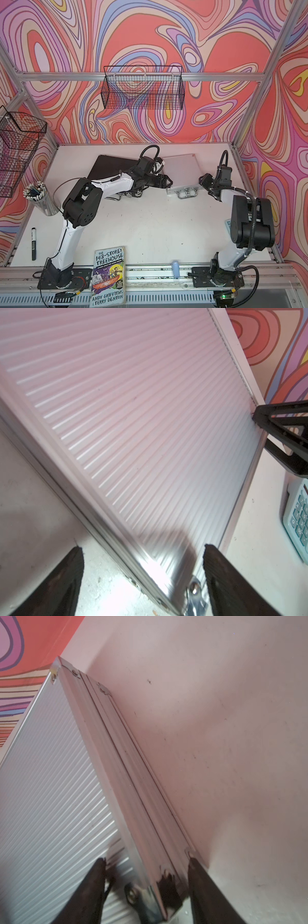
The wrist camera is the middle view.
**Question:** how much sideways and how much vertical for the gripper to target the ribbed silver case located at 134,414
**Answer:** left: 0 cm, up: 7 cm

